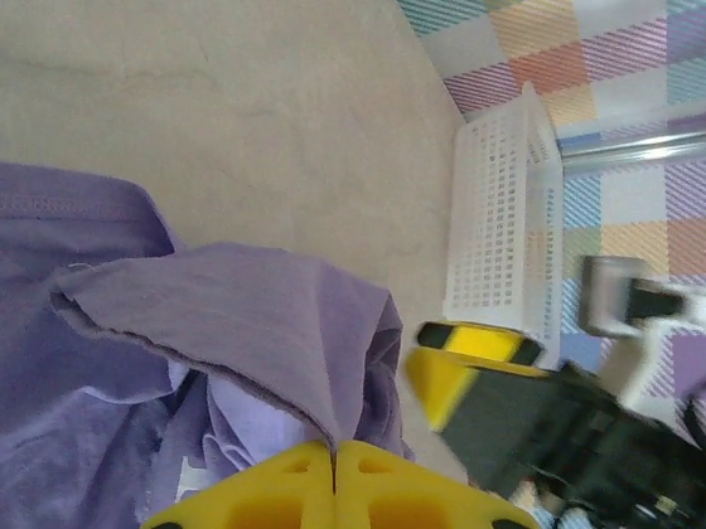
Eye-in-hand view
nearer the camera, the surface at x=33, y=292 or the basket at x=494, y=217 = surface at x=33, y=292
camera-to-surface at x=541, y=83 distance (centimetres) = 69.8
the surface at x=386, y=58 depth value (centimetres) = 53.3
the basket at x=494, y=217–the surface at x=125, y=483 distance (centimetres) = 50.0
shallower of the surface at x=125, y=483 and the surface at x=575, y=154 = surface at x=125, y=483
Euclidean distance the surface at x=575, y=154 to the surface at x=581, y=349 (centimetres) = 31.7
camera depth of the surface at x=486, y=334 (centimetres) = 30.6
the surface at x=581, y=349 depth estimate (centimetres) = 75.7
